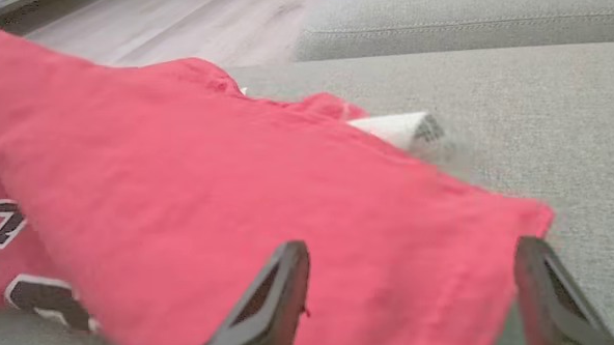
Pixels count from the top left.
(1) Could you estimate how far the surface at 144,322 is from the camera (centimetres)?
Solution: about 16.9cm
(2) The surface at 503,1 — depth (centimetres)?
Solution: about 58.8cm
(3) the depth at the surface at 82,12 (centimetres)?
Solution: about 277.2cm
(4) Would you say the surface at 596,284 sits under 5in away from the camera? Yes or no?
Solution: no
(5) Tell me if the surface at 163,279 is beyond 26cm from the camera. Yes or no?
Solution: no
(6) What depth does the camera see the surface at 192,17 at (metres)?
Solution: about 2.304m
